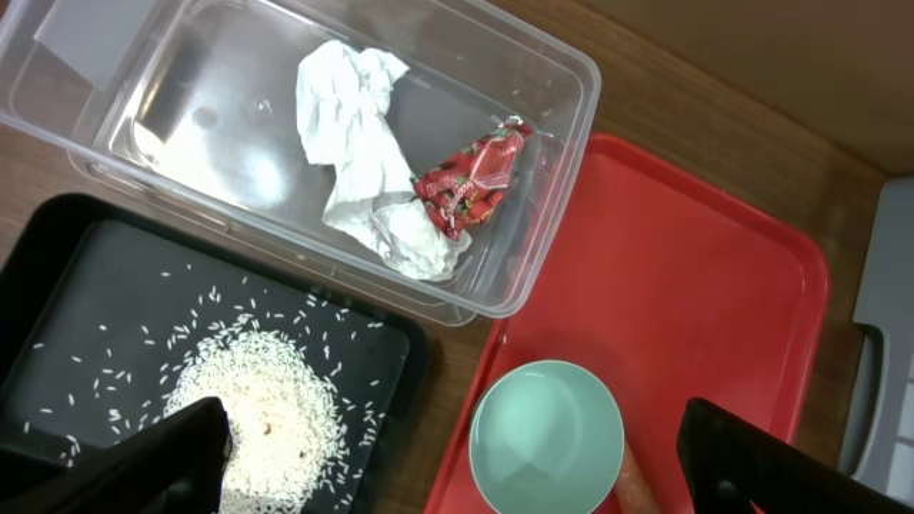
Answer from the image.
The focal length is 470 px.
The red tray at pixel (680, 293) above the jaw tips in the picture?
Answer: Yes.
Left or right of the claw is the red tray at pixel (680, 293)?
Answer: Right.
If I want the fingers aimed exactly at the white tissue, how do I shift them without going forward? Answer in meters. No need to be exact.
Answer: Left: 0.08 meters and up: 0.04 meters.
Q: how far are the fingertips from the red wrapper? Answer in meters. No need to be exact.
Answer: 0.28 meters.
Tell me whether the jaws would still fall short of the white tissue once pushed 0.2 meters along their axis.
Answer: Yes.
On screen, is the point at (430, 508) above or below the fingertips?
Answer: Below.
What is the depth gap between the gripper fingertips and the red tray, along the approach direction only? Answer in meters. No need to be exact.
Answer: 0.29 meters.
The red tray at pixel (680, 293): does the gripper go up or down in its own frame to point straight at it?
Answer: Down.
